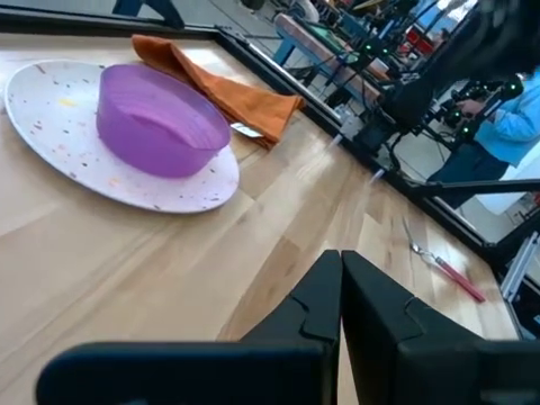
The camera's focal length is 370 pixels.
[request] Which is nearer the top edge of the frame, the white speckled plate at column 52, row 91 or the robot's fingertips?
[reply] The white speckled plate at column 52, row 91 is closer to the top edge than the robot's fingertips.
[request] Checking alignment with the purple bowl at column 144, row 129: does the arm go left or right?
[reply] My answer: left.
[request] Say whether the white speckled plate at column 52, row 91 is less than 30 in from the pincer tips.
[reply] Yep
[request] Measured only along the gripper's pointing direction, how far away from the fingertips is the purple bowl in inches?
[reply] Approx. 7.4 in.
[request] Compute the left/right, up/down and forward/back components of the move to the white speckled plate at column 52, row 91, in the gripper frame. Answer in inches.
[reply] You'd move 9.1 in left, 1.7 in up and 8.8 in forward.
